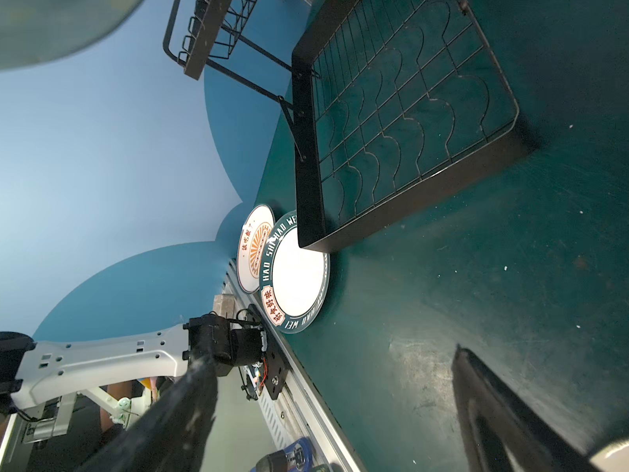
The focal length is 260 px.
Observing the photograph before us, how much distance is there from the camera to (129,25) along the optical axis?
54.2 cm

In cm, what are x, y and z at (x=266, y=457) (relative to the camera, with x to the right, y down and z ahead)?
(-6.2, 27.6, 38.2)

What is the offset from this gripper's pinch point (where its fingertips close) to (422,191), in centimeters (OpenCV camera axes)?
(10.0, -8.4, 15.1)

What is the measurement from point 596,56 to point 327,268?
351 mm

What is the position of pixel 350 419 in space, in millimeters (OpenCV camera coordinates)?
(48, 219, 357)

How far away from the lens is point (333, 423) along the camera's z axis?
381 mm

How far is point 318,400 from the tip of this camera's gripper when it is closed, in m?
0.363

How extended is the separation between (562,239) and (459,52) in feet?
0.735

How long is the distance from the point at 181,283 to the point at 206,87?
1.623 ft

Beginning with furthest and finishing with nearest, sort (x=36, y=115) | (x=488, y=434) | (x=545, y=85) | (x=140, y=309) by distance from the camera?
1. (x=140, y=309)
2. (x=36, y=115)
3. (x=545, y=85)
4. (x=488, y=434)

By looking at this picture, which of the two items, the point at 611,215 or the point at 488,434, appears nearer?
the point at 488,434

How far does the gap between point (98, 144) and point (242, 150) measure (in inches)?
12.12

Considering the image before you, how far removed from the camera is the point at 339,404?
375 mm

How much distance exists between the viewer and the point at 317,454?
1.291ft

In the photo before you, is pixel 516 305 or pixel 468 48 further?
pixel 468 48

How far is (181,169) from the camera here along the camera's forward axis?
679 mm

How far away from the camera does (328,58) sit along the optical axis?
0.512m

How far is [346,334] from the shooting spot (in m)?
0.381

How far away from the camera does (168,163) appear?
660 mm

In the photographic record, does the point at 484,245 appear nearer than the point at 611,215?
No

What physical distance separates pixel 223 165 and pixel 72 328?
511mm

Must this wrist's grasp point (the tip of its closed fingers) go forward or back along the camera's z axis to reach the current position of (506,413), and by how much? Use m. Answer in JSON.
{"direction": "back", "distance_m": 0.034}

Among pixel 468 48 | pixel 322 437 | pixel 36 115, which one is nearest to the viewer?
pixel 468 48

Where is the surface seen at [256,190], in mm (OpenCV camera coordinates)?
(-168, -129, 791)

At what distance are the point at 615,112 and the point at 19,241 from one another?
0.932 metres

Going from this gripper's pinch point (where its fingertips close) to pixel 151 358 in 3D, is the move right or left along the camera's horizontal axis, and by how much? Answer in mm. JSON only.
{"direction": "left", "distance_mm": 258}

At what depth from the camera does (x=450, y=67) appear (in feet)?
0.969
